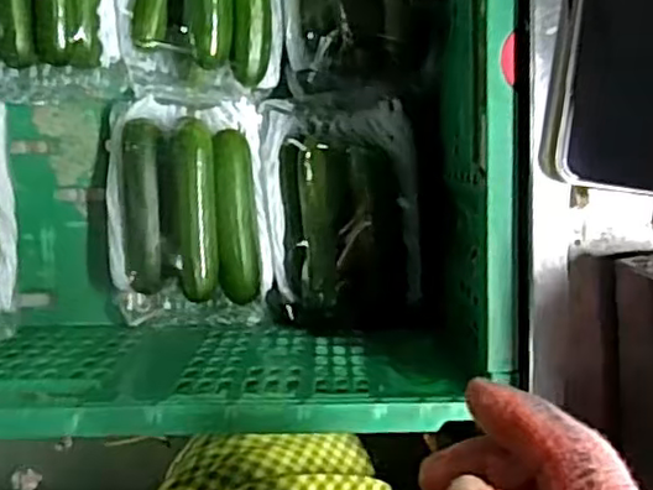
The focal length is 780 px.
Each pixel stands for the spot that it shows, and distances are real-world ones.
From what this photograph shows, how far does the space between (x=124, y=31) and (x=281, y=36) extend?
0.117m

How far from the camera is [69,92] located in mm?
607

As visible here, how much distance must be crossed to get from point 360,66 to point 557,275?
247 millimetres

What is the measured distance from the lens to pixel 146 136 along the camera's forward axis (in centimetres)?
57.9

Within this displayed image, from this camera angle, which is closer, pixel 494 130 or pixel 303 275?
pixel 494 130

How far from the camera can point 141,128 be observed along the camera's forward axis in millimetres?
579

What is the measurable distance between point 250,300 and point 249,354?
0.069 m

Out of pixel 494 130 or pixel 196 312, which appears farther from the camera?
pixel 196 312

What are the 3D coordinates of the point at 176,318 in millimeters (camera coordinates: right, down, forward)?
(-118, 57, 618)

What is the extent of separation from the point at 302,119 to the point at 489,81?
210 mm

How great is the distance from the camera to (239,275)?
0.580m

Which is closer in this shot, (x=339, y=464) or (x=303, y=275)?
(x=339, y=464)

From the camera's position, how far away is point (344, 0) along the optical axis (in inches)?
21.77

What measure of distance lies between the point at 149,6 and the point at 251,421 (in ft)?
1.032

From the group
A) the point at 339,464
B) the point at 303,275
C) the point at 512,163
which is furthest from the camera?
the point at 303,275

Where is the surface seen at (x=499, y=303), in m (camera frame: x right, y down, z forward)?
(0.092, 0.031, 0.415)

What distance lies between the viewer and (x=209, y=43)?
53.9cm

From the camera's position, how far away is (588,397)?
425mm

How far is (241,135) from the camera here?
58.6 centimetres

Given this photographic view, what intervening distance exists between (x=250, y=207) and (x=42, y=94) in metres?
0.188

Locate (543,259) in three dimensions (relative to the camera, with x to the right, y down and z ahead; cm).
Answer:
(11.2, 0.7, 39.8)

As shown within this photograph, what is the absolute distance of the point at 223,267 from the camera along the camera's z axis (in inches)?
22.66

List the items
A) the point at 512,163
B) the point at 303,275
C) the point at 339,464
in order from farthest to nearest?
the point at 303,275 > the point at 339,464 > the point at 512,163
